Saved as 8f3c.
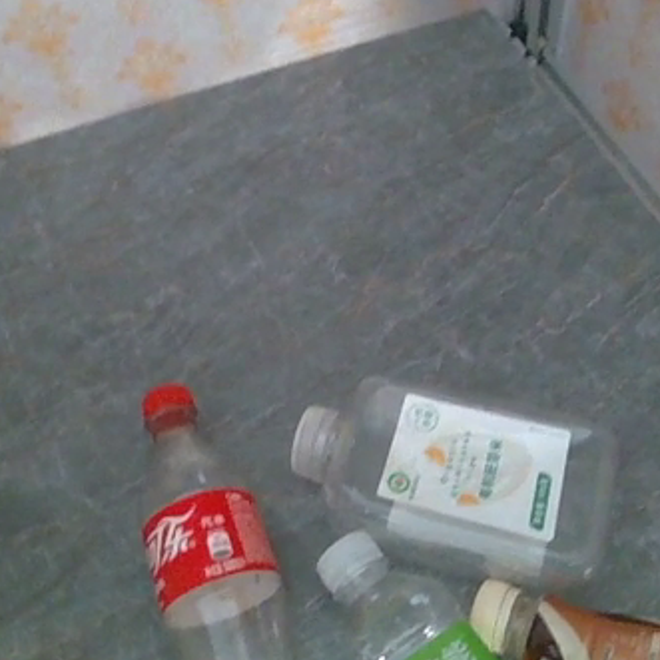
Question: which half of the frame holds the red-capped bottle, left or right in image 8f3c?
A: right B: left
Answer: B

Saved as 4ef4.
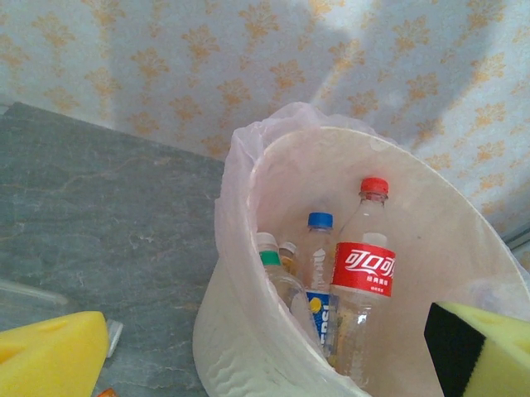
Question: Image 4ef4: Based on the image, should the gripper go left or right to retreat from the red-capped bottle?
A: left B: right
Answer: A

